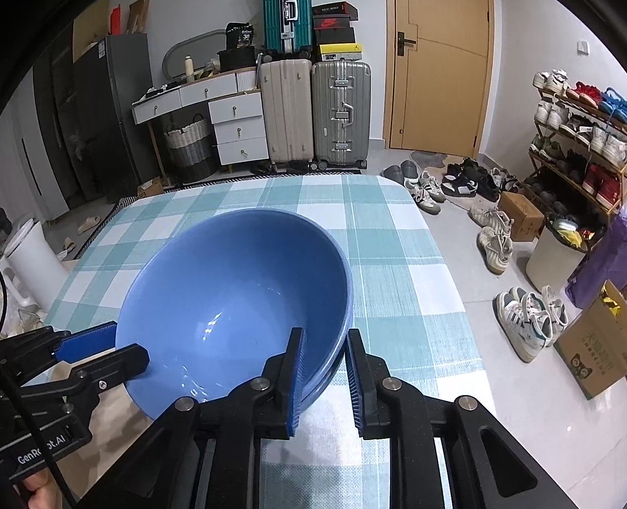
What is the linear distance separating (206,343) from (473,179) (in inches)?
63.69

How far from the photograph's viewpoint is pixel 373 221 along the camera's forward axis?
35.9cm

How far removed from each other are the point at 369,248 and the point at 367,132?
1.327m

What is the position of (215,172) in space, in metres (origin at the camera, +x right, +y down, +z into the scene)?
(-0.724, -0.613, 1.678)

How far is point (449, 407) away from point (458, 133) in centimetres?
232.0

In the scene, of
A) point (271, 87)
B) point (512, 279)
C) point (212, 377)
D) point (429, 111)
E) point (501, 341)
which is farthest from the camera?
point (429, 111)

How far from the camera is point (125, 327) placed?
0.138 meters

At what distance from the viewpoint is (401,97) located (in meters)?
1.582

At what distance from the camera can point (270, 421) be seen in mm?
62

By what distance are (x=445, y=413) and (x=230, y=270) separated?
0.189m

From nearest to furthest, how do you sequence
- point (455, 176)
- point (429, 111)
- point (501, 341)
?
point (501, 341) → point (455, 176) → point (429, 111)

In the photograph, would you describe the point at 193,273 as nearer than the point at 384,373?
No

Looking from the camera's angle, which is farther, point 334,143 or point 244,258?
point 334,143

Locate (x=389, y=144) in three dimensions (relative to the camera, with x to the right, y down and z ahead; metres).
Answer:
(0.617, -0.929, 1.873)

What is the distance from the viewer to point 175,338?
0.565ft

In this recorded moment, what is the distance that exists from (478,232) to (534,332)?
2.086ft

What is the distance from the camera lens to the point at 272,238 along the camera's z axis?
0.195 metres

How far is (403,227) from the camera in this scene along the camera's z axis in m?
0.346

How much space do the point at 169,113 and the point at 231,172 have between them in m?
0.822

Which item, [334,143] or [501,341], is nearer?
[501,341]

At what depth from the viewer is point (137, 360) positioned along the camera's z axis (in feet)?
0.385

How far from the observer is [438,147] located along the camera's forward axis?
1837 millimetres

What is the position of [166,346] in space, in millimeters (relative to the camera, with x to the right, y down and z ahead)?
(-117, 69, 162)
